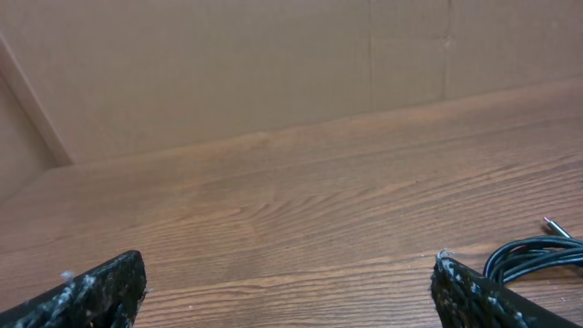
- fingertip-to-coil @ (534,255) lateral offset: right by 207 millimeters
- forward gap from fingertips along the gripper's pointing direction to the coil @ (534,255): 120 millimeters
